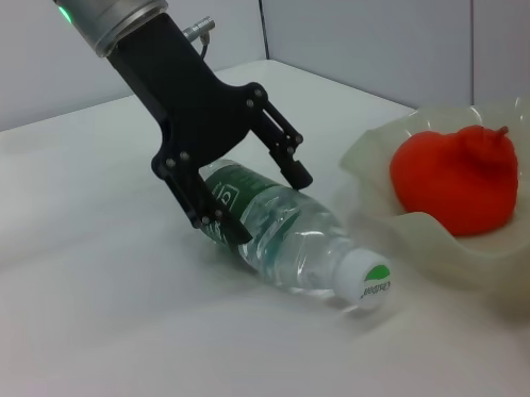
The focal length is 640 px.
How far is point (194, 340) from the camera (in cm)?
39.5
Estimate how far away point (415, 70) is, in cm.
67.0
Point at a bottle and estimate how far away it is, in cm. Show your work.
Position in the image: (300, 247)
Endpoints: (269, 282), (311, 198)
Apparent size = √((311 − 269)² + (282 − 198)²) = 94 px
Physical size ≈ 6.1 cm
Depth = focal length × physical size / apparent size = 640 × 6.1 / 94 = 41.5 cm
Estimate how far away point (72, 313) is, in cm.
43.9
